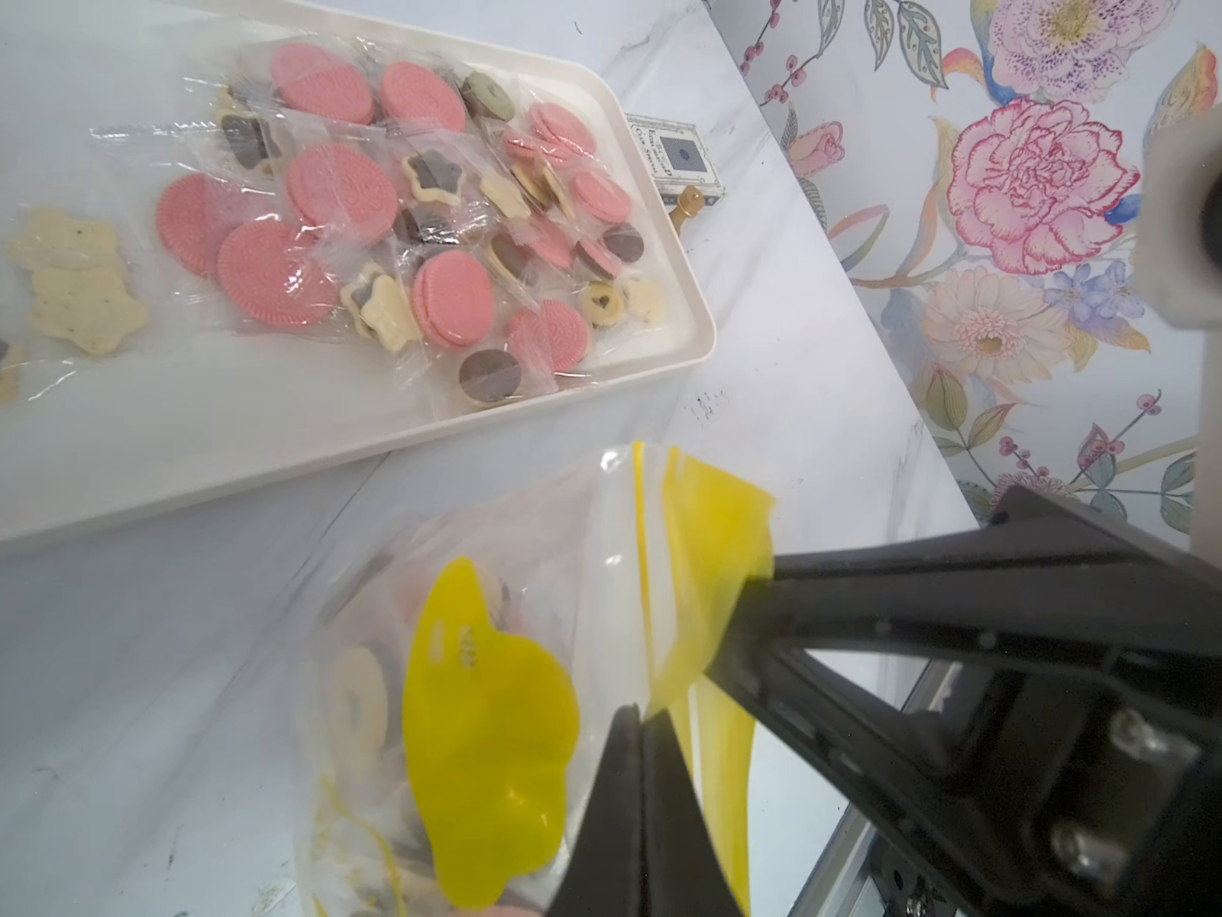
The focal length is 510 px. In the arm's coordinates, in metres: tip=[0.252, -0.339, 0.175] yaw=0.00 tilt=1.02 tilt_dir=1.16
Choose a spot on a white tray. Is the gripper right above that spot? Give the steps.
White tray: pixel (165, 428)
Spot straight below the gripper: (437, 713)
Offset right in the picture ≈ -0.116 m
Offset up in the picture ≈ 0.093 m
Picture right, in the arm's axes = (cos(yaw), sin(yaw)) = (cos(0.00), sin(0.00)) = (1.000, 0.000)
Picture up, in the arm's axes = (-sin(yaw), cos(yaw)) = (0.000, 1.000)
Move = offset right × picture right + offset up × picture up = -0.116 × (1.000, 0.000) + 0.093 × (0.000, 1.000) = (-0.116, 0.093) m
Goal = tip + move = (0.252, -0.339) + (-0.116, 0.093) = (0.136, -0.246) m
Length of the move = √((-0.116)² + 0.093²) = 0.149 m
Lined up (within 0.02 m)? 0.149 ≥ 0.02, so no
